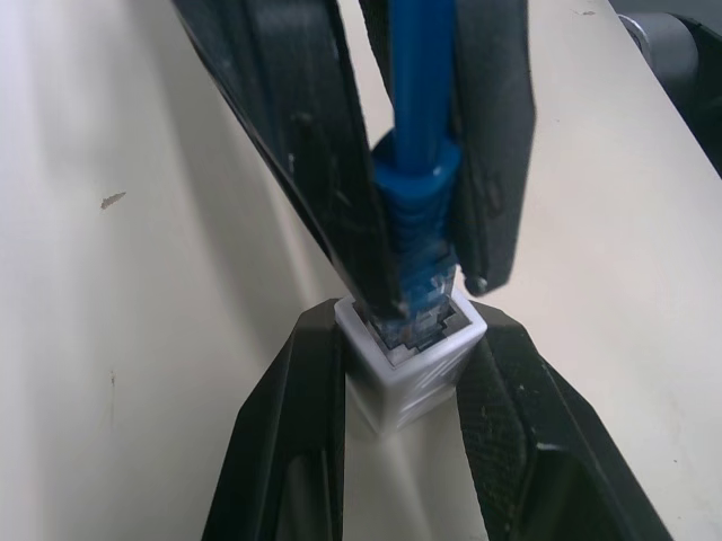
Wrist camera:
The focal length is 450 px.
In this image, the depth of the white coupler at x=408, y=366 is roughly 7.2 centimeters.
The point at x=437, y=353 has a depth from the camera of 7.2 centimeters.
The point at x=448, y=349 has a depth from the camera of 7.2 centimeters.
